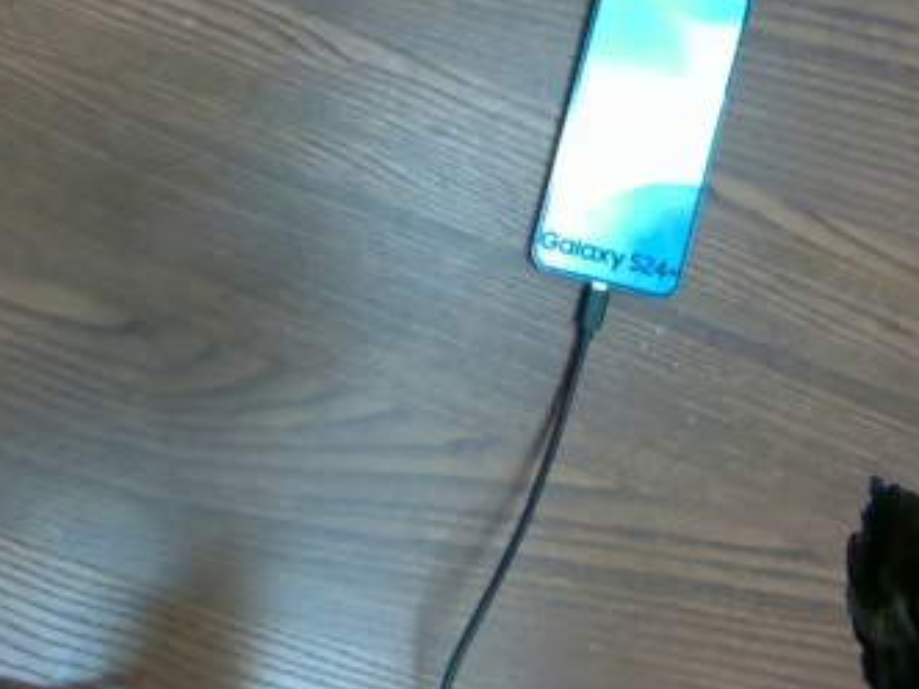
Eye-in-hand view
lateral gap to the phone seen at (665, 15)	14 centimetres to the right
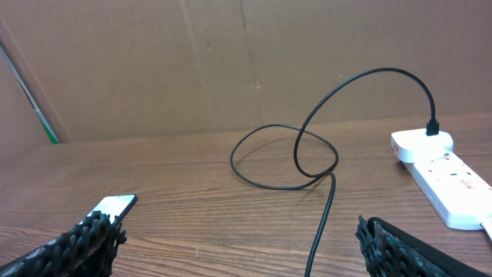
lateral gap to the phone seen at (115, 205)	24 centimetres to the left
